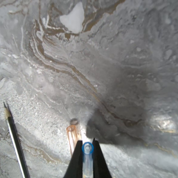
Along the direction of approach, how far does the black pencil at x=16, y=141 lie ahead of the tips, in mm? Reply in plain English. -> Along the tool axis, the black pencil at x=16, y=141 sits beyond the tool tip by 32 mm.
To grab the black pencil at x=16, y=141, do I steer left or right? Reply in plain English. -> Aligning the TCP with the black pencil at x=16, y=141 requires a shift to the left.
